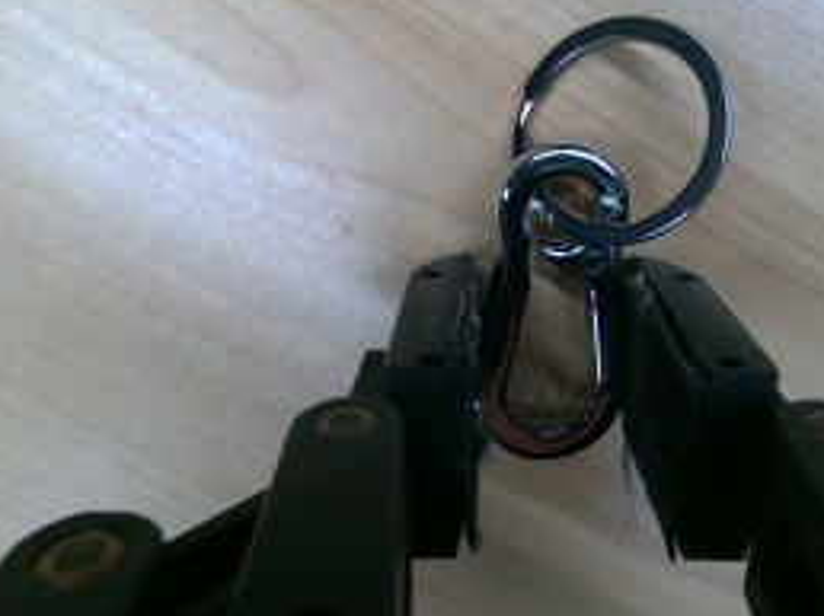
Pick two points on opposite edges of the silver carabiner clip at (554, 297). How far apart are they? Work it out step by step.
Real size: about 4.2 cm
Edges: (551, 458), (558, 148)
Size in the image = sqrt((558 - 551)^2 + (458 - 148)^2) = 310 px
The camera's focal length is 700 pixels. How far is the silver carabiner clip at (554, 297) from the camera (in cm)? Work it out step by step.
Distance = focal length * real size / size in the image = 700 * 4.2 / 310 = 9.5 cm
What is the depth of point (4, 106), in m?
0.101
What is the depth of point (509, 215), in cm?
8.7
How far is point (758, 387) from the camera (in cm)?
7.1
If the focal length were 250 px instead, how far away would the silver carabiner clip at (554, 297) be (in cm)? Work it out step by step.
Distance = focal length * real size / size in the image = 250 * 4.2 / 310 = 3.4 cm
